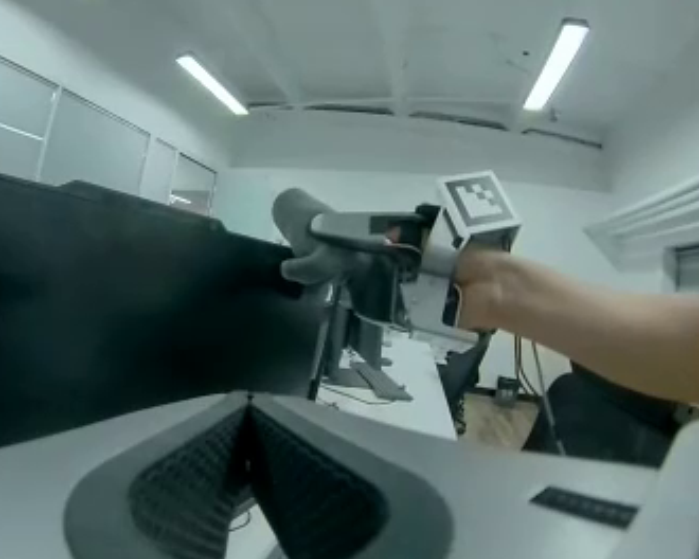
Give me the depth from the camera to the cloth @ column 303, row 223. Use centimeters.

31.7

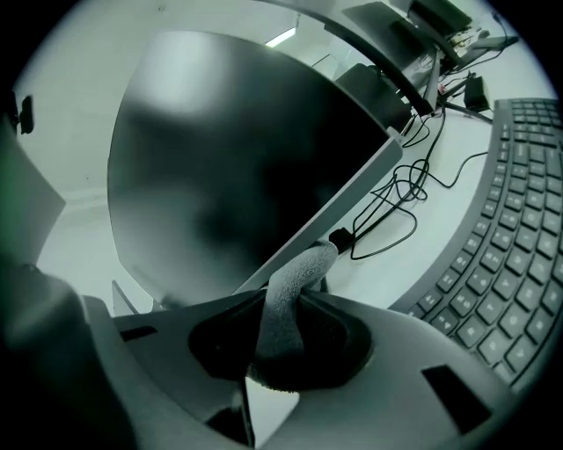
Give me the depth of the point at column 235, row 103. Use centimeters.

7.7

